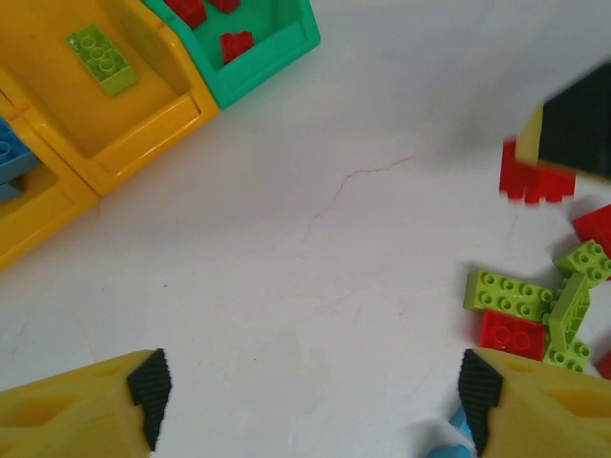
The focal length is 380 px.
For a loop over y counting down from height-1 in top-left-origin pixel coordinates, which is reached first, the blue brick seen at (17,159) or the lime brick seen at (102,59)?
the blue brick

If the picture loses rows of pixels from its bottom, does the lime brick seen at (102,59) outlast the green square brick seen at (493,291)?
yes

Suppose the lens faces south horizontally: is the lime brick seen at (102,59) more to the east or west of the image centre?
east

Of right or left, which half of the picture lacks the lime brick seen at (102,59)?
right

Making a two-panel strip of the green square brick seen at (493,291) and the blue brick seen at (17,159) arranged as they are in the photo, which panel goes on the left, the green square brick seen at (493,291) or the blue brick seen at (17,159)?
the blue brick

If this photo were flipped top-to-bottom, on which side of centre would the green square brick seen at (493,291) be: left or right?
right

